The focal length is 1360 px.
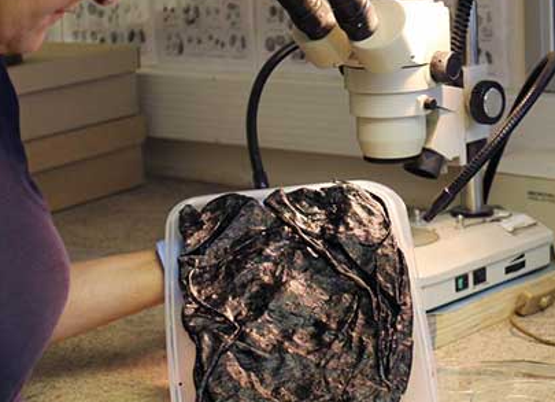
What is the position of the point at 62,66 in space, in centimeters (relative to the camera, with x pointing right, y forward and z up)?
(-40, 254, 25)

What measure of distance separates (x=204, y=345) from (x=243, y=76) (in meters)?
1.17

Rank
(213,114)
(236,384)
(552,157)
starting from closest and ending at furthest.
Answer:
1. (236,384)
2. (552,157)
3. (213,114)

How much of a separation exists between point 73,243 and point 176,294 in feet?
2.56

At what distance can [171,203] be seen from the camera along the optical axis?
2.60 m

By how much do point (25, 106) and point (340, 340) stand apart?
3.87 ft

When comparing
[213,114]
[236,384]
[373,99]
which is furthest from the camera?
[213,114]

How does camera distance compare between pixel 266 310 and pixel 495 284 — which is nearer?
pixel 266 310

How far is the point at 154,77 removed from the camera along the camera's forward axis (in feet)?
8.96

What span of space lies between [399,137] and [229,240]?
11.3 inches

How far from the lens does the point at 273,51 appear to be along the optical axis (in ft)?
8.39

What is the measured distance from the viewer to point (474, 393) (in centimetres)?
157

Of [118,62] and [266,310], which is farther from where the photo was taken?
[118,62]

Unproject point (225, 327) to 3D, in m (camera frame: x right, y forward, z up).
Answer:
(-0.06, 1.51, -0.14)

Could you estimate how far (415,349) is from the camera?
4.98 feet

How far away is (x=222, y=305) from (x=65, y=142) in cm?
111

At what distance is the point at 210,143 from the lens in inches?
107

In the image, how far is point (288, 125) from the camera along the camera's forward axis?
8.22 feet

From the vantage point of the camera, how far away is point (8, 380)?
4.45 ft

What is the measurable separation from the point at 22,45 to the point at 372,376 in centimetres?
51

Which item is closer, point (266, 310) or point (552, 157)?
point (266, 310)

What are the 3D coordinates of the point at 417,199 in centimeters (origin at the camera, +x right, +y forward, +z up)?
(24, 235, 0)

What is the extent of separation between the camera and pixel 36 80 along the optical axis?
2480 millimetres
